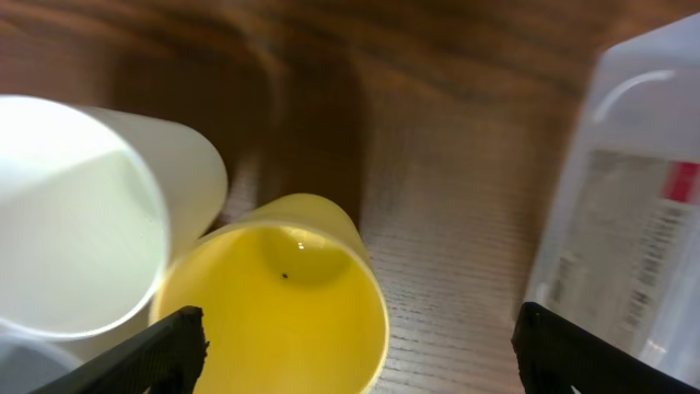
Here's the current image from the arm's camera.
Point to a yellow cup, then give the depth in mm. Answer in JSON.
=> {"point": [286, 296], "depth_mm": 185}
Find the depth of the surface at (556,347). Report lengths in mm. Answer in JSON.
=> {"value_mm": 79}
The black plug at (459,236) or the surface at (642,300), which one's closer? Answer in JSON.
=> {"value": null}
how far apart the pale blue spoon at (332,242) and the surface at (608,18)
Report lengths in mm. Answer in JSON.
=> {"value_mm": null}
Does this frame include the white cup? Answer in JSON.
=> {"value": true}
